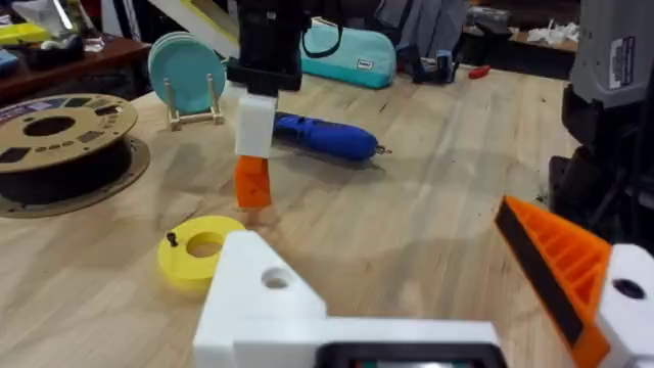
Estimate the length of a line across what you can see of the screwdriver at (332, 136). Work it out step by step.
Real span ≈ 4.5 cm
Endpoints: (329, 154), (335, 123)
Apparent span = √((335 - 329)² + (154 - 123)²) = 32 px
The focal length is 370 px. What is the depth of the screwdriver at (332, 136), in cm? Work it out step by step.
Distance from the camera = focal length × real span / apparent span = 370 × 4.5 / 32 = 52.0 cm
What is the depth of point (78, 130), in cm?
45.0
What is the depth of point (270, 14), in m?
0.308
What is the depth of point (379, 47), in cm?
73.4
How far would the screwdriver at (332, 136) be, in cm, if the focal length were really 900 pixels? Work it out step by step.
Distance from the camera = focal length × real span / apparent span = 900 × 4.5 / 32 = 126.6 cm
